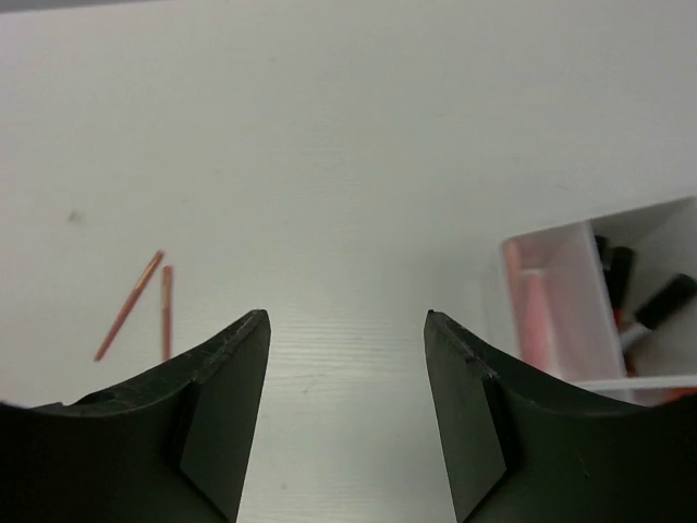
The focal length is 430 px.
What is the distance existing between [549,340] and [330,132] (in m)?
0.252

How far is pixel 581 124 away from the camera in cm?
36.5

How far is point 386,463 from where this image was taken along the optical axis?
0.307 metres

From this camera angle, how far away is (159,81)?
17.04 inches

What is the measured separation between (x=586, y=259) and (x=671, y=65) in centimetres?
25.4

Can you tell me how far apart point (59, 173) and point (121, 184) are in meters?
0.070

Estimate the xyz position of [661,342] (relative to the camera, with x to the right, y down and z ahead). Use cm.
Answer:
(19.5, 5.1, 26.1)

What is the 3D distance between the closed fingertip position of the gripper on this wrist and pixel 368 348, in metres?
0.190

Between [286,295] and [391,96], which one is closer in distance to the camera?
[286,295]

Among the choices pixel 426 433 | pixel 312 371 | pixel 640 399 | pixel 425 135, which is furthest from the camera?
pixel 425 135

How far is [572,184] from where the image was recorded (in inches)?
13.81

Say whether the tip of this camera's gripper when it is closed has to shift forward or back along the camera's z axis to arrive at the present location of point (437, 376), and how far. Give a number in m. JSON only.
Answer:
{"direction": "back", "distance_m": 0.023}

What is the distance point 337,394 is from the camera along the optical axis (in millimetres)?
325

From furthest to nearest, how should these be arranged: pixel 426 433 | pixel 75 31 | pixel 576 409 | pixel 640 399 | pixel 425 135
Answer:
1. pixel 75 31
2. pixel 425 135
3. pixel 426 433
4. pixel 640 399
5. pixel 576 409

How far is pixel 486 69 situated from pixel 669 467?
16.36 inches

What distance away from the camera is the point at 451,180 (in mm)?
365

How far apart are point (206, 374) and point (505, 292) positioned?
8.69 inches

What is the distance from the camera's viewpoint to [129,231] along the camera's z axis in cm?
38.6

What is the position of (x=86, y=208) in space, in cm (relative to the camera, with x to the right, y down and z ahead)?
(-24.2, -4.8, 39.8)

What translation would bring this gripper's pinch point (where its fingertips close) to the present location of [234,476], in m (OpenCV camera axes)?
(-0.027, 0.033, -0.044)

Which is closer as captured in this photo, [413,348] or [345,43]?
[413,348]

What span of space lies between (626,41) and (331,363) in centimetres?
38.7

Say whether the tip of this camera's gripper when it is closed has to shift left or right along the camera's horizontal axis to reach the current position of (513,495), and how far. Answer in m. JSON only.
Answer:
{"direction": "right", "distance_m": 0.027}

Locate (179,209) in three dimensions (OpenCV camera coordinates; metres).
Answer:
(-0.150, -0.045, 0.386)

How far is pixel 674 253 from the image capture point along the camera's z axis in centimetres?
24.6

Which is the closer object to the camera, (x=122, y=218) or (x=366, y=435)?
(x=366, y=435)

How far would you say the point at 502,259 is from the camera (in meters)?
0.271
